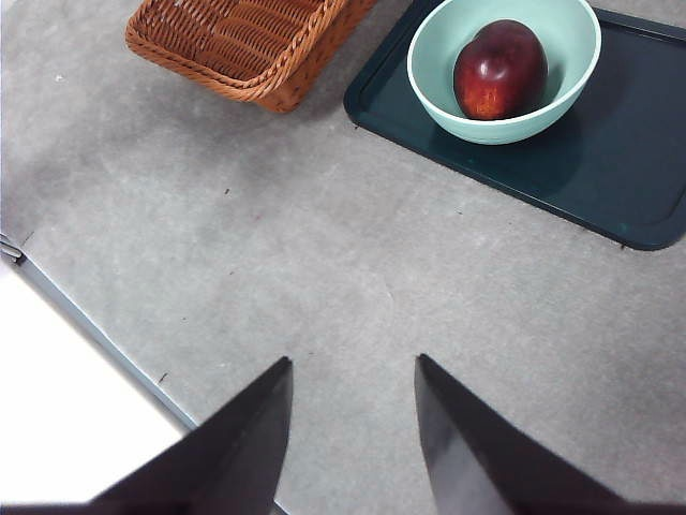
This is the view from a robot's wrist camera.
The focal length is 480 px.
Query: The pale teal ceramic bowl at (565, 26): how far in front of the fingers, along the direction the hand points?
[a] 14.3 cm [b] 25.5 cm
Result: [b]
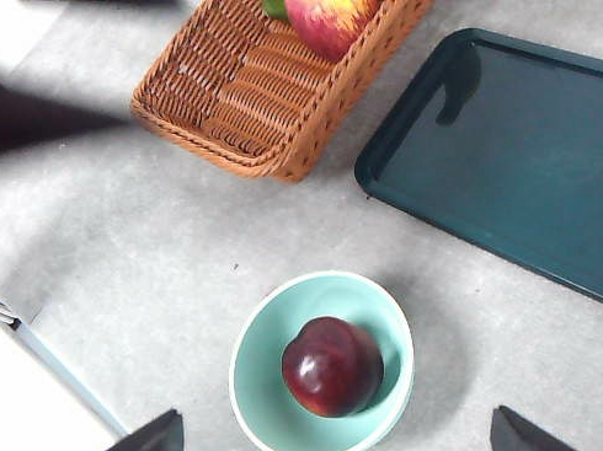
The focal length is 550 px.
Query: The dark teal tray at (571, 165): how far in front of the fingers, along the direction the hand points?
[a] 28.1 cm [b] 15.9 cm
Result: [a]
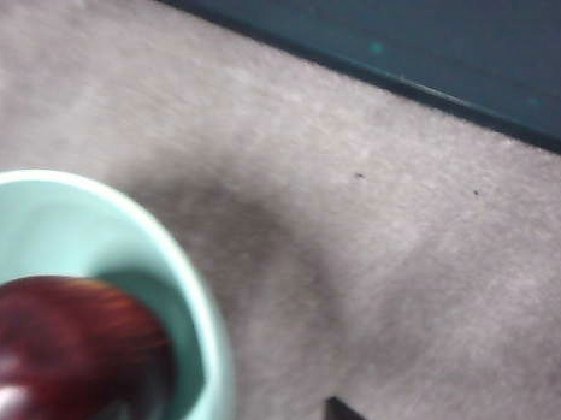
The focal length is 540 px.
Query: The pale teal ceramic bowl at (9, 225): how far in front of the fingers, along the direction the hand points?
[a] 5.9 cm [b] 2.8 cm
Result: [a]
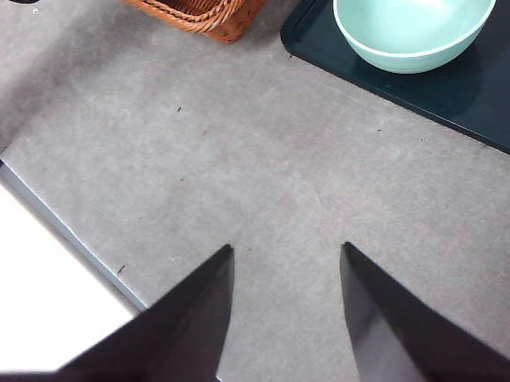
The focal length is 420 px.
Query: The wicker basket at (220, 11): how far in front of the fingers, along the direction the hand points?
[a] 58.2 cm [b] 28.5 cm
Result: [b]
